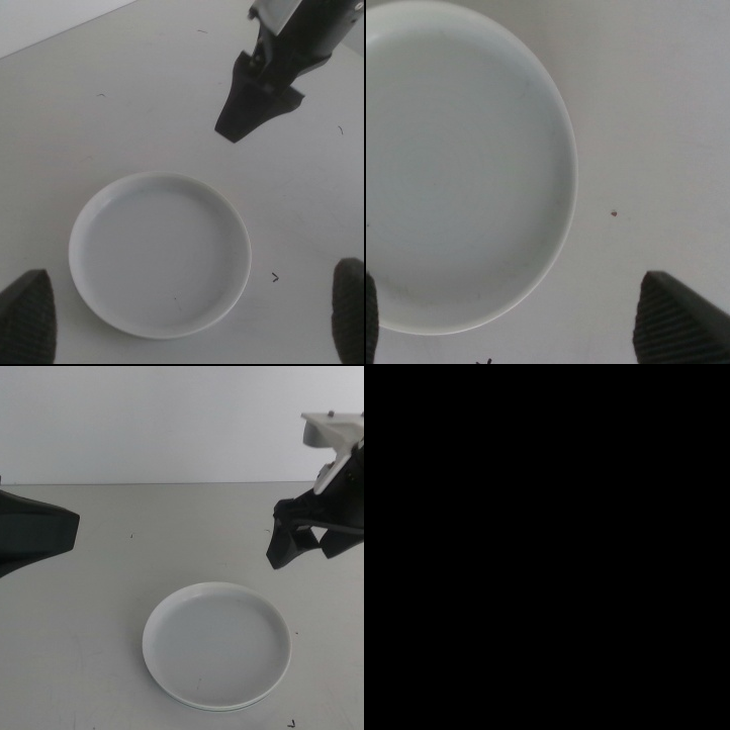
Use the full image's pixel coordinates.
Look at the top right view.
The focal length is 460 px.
Which way is the white bowl located at 424,161 from the gripper, left or right? Reply in plain English.
The side of the gripper that the white bowl located at 424,161 is on is the left.
What is the remaining forward travel for the fingers to reach the white bowl located at 424,161? Reply in plain English.
The axial distance from the jaws to the white bowl located at 424,161 is 170 mm.
